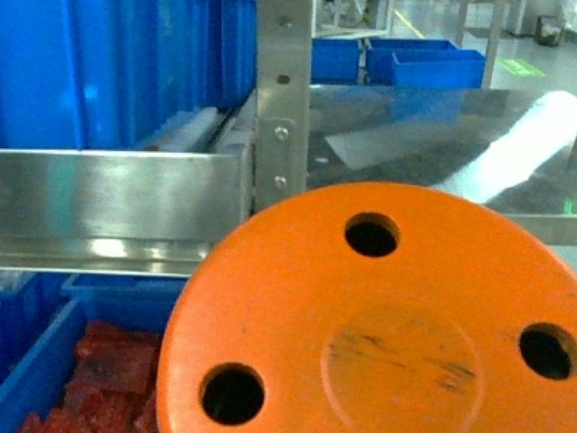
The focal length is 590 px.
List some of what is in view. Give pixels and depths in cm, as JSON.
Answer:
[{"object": "orange cap", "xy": [404, 395], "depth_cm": 7.6}]

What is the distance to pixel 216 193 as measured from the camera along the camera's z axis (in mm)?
445

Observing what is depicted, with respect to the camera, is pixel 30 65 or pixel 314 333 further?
pixel 30 65

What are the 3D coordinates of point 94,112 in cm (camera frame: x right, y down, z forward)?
(-14.2, -7.6, 43.4)

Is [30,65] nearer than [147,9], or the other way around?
[30,65]

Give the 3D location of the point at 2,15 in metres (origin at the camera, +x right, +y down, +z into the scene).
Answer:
(-0.196, -0.138, 0.409)

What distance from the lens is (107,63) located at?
42.7cm

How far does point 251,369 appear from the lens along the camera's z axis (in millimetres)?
78

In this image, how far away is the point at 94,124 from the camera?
43.7cm

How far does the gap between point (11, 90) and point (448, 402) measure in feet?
1.408

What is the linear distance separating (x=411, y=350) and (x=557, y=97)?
1226 mm

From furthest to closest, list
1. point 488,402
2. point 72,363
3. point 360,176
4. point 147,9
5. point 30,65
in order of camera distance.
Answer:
point 72,363, point 360,176, point 147,9, point 30,65, point 488,402

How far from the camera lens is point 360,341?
0.080 metres

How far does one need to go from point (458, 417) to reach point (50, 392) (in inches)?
38.79

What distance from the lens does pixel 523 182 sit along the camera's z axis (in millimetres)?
788

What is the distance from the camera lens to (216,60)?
0.902 meters

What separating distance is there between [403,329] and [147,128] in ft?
1.565

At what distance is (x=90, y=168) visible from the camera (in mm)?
429
